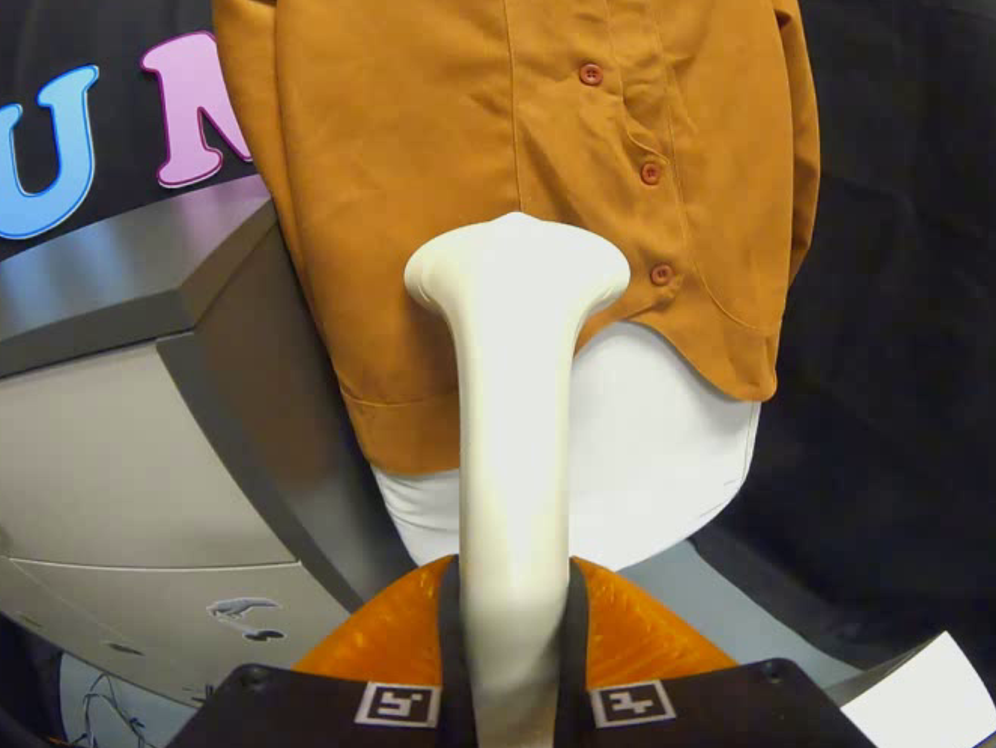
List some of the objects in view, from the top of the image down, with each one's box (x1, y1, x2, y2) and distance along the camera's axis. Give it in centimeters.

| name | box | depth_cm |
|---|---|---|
| pink letter N | [141, 32, 251, 188] | 50.2 |
| white mannequin torso | [375, 322, 760, 570] | 40.4 |

